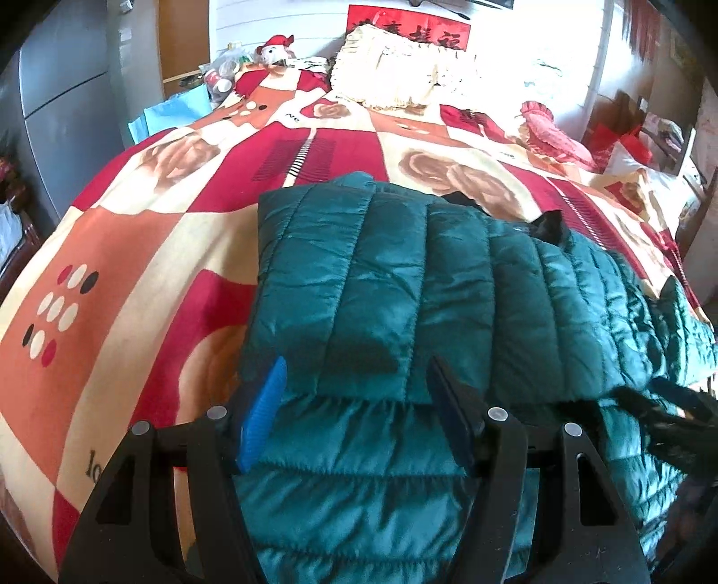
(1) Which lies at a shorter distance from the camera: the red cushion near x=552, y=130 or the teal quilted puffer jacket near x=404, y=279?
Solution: The teal quilted puffer jacket.
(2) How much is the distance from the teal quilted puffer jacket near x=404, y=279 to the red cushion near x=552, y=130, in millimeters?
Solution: 1050 millimeters.
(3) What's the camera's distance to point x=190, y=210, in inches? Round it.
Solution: 11 inches.
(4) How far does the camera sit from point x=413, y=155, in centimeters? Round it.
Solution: 42 centimeters.
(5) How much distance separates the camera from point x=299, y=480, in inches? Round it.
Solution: 4 inches.
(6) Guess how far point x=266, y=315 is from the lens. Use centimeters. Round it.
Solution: 15 centimeters.
